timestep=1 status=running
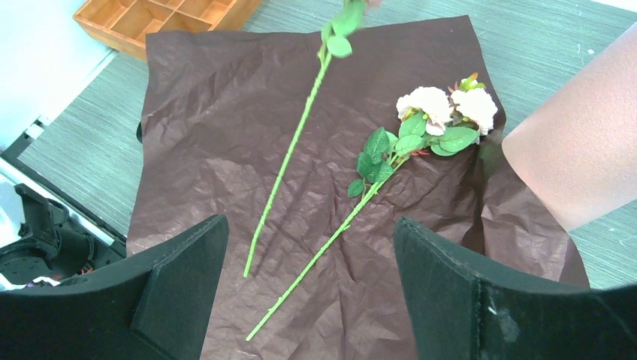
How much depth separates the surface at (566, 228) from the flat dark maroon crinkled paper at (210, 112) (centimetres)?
The front-to-back separation from the surface at (566, 228) back to the flat dark maroon crinkled paper at (210, 112) is 18.3 centimetres.
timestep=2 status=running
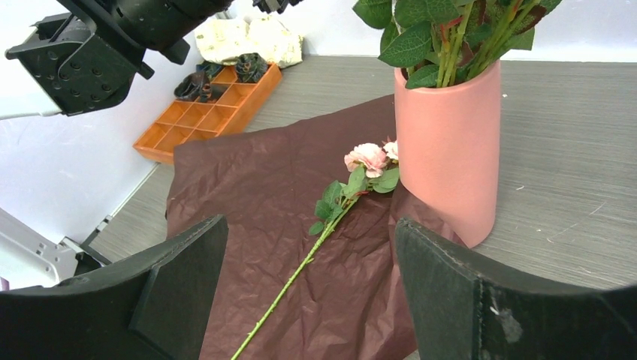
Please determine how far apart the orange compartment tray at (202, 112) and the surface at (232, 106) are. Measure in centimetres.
Between the orange compartment tray at (202, 112) and the surface at (232, 106), the distance is 10.9 centimetres.
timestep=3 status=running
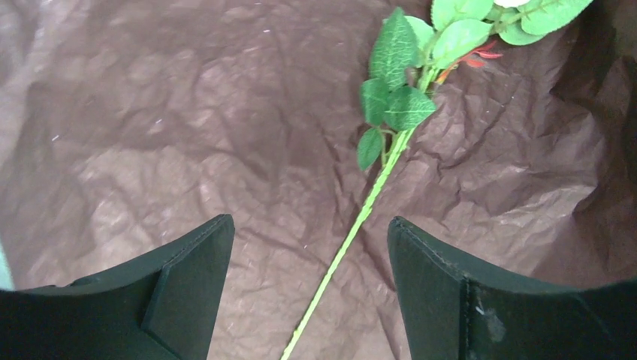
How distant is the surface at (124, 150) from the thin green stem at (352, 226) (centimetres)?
The 3D distance between the thin green stem at (352, 226) and the surface at (124, 150) comes to 18.8 centimetres.
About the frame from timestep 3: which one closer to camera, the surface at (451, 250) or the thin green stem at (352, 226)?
Of the two, the surface at (451, 250) and the thin green stem at (352, 226), the one nearest the camera is the surface at (451, 250).
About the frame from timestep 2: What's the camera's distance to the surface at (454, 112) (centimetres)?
The distance between the lens and the surface at (454, 112) is 27.6 centimetres.
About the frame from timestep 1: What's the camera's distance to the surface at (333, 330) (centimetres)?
The camera is separated from the surface at (333, 330) by 36.8 centimetres.
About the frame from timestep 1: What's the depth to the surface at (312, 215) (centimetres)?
The estimated depth of the surface at (312, 215) from the camera is 43.5 centimetres.
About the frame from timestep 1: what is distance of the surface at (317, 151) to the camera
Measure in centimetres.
From where the picture was taken, the surface at (317, 151) is about 47.0 centimetres away.
